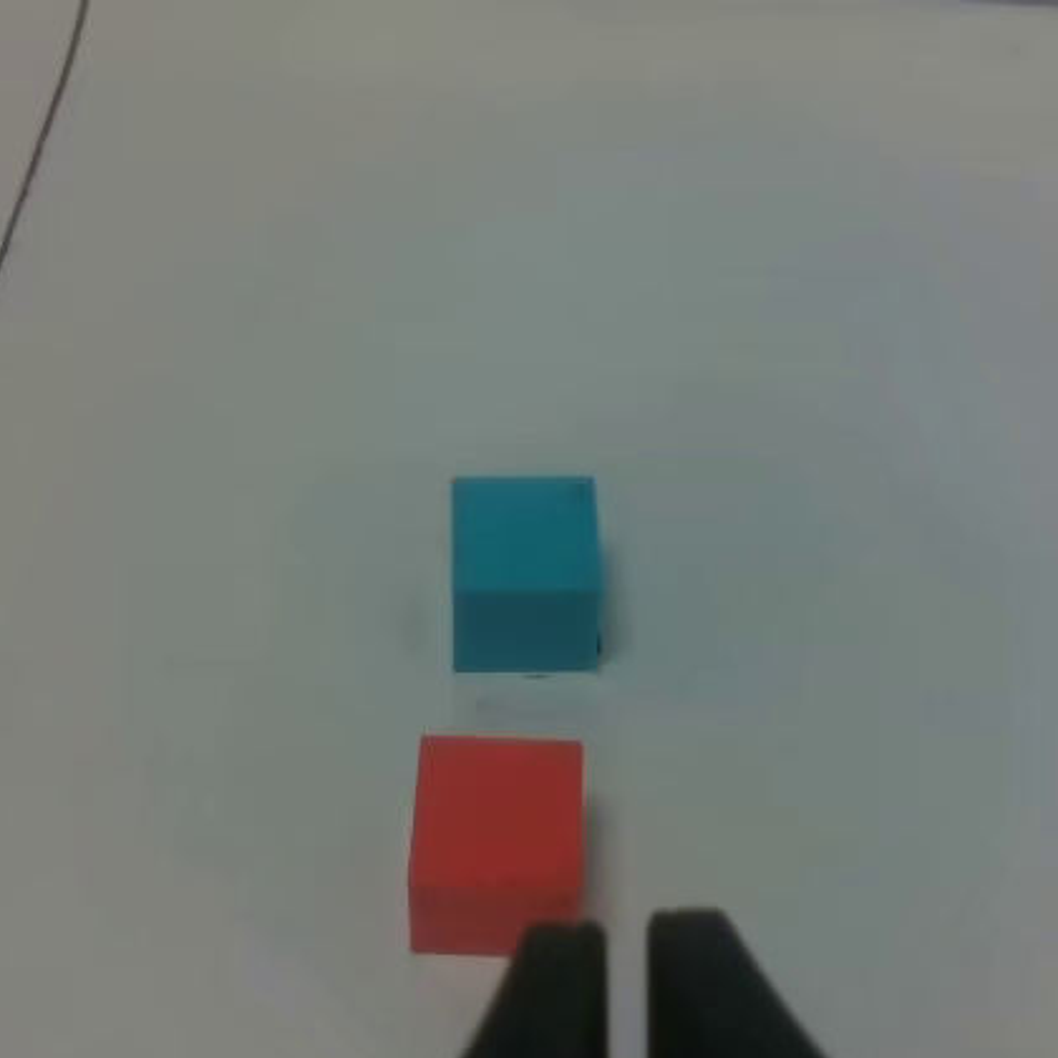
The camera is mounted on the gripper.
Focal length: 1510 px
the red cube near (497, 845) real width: 4.1 centimetres
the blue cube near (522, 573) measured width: 4.1 centimetres
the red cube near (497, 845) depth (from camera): 36.2 centimetres
